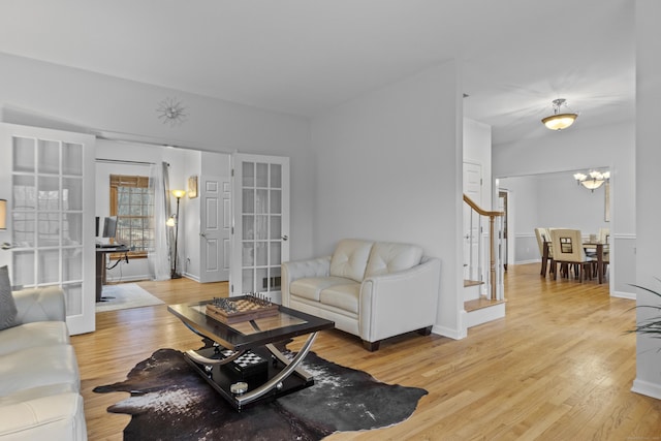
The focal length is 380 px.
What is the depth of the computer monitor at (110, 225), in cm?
601.2
